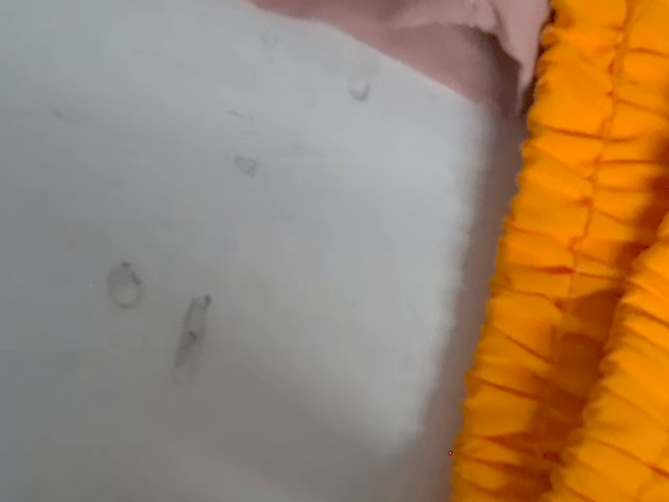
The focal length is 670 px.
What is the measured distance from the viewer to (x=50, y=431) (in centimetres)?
9.3

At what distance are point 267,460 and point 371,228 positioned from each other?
0.118 feet

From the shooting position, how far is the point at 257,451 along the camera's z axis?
0.098 meters

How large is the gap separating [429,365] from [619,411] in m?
0.030

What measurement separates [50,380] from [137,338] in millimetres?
11

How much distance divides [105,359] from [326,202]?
0.037 metres

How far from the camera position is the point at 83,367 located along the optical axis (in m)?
0.095

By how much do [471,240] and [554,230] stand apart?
15mm

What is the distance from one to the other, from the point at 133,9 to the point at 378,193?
0.136 ft

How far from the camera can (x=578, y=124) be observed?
103 millimetres

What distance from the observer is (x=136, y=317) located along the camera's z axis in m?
0.097

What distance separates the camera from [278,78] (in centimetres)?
10.7

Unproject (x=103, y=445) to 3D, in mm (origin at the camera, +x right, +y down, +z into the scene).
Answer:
(-29, 24, 94)

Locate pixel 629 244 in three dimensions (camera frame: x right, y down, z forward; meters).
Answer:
(0.046, -0.001, 0.099)

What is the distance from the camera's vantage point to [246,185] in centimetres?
10.3

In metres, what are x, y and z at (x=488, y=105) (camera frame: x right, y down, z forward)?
(0.027, -0.023, 0.115)

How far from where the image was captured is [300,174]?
10.6 centimetres

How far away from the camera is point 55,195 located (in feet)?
0.318
